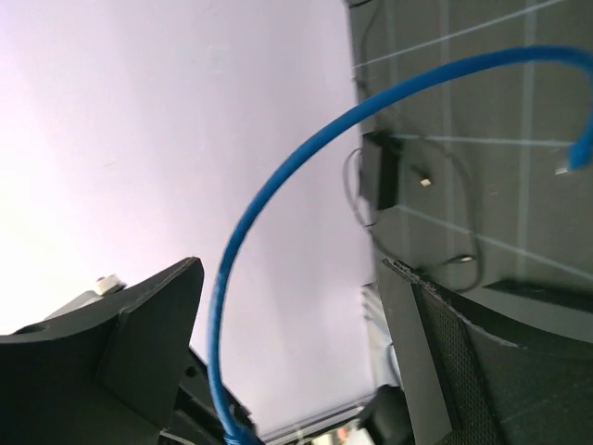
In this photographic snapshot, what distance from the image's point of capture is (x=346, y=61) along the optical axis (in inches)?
25.26

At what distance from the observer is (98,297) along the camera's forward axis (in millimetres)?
267

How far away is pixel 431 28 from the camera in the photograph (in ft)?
1.325

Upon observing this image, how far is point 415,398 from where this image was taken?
0.348ft

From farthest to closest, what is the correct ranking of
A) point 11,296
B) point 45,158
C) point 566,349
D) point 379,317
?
point 379,317 → point 11,296 → point 45,158 → point 566,349

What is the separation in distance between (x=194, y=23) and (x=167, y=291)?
57.3 cm

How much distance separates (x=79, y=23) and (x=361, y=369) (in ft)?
2.761

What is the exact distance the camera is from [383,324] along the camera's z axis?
0.718 m

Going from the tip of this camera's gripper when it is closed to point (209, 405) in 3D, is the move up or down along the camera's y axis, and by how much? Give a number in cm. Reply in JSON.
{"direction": "down", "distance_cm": 9.9}

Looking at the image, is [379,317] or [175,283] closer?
[175,283]

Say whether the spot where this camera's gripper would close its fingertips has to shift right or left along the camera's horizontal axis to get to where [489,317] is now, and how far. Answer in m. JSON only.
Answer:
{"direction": "right", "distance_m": 0.048}

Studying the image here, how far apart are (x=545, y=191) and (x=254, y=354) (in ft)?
1.985

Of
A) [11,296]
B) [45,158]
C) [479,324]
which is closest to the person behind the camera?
[479,324]

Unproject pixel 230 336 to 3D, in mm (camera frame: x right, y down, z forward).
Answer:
(-134, 228, 718)

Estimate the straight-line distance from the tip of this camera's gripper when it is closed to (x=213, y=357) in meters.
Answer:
0.066

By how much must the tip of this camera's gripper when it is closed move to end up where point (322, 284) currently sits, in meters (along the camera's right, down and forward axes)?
(0.054, 0.109, 0.598)

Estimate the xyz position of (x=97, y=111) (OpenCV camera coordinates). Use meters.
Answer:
(-0.307, -0.169, 0.552)

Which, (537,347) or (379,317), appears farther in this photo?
(379,317)

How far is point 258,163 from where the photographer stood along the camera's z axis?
64.4 centimetres

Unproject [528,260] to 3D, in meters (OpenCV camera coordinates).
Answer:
(0.227, 0.037, 0.354)

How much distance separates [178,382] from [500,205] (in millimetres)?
361

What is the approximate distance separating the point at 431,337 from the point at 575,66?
11.36 inches

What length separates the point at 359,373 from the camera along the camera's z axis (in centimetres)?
83.8

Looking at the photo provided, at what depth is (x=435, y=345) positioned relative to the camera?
9.1cm

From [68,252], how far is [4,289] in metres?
0.114

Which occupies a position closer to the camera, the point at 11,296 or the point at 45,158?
the point at 45,158

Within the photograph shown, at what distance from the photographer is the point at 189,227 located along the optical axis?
0.639 meters
